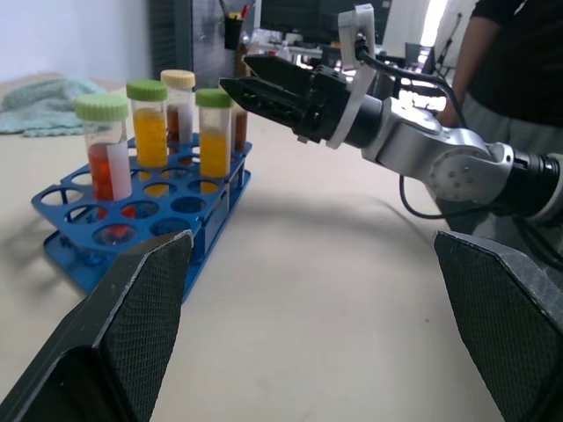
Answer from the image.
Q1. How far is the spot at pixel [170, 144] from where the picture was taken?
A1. 383 mm.

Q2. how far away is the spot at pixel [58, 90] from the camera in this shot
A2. 542 mm.

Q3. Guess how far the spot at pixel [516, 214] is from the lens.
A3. 302 mm.

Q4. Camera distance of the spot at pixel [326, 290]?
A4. 271 mm.

